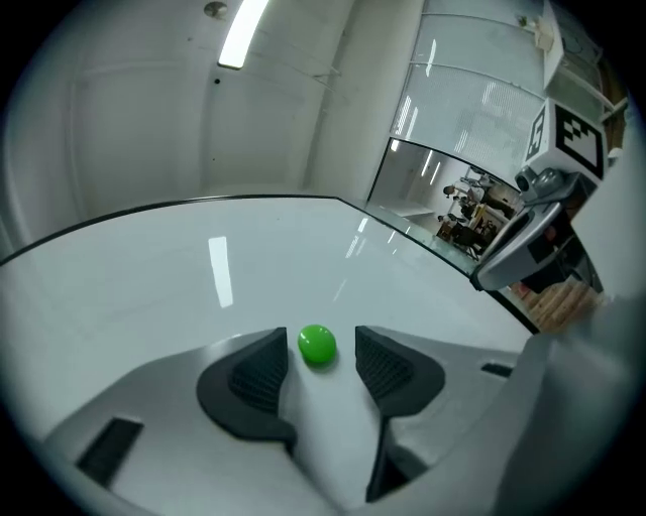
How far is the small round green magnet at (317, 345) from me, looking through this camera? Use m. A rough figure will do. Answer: Close to 0.10 m.
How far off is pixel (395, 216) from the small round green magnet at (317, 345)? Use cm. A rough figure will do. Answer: Approximately 191 cm.
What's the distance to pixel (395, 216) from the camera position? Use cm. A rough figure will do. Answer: Somewhere near 171 cm.
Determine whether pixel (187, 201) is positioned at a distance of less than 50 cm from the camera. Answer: Yes
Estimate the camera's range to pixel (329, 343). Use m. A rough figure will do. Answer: Approximately 0.10 m.
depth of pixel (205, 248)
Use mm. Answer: Roughly 165 mm.
